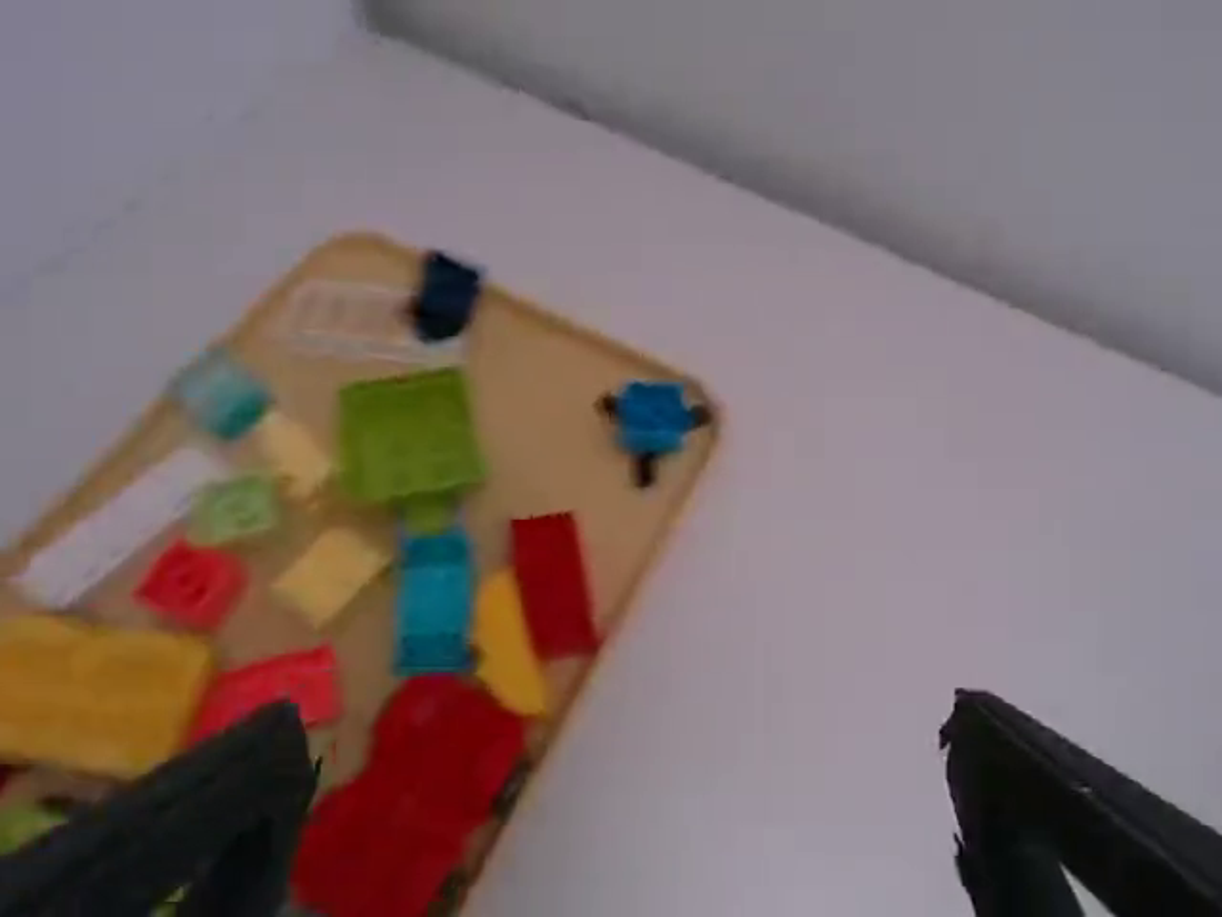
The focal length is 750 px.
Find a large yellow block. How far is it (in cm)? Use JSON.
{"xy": [96, 688], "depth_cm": 30.5}
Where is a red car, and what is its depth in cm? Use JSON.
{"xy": [413, 795], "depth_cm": 28.7}
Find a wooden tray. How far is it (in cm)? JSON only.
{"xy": [671, 491], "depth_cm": 38.7}
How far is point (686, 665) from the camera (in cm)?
34.8
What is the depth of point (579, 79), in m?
0.529
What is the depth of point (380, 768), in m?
0.291
